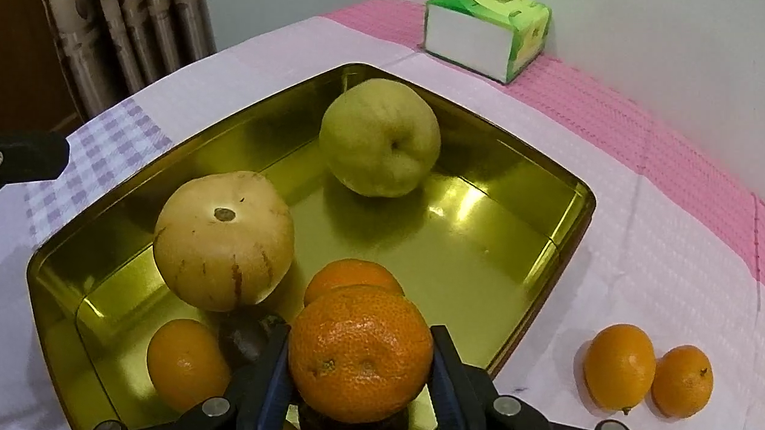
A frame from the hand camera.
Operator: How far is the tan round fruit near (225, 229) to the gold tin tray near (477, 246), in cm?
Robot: 13.0
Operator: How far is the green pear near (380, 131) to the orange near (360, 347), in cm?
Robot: 11.9
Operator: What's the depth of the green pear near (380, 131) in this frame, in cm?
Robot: 18.0
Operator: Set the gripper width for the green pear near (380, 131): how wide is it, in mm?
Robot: 63
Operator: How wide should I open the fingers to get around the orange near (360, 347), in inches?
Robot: 1.6
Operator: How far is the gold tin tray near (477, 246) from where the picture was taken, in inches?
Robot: 7.7
